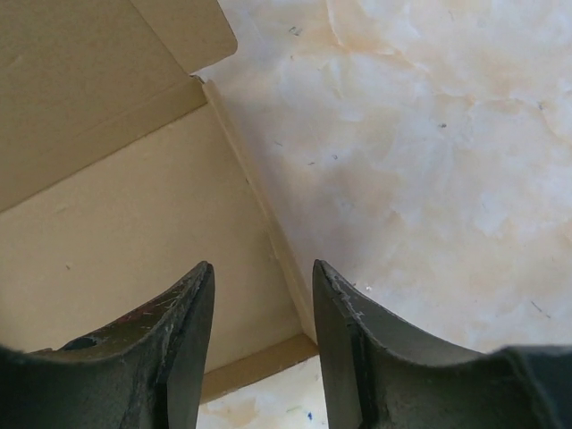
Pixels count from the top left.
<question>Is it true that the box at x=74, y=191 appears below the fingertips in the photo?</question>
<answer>no</answer>
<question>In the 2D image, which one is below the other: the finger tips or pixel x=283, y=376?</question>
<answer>pixel x=283, y=376</answer>
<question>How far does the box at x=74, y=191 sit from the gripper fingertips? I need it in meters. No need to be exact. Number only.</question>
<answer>0.13</answer>
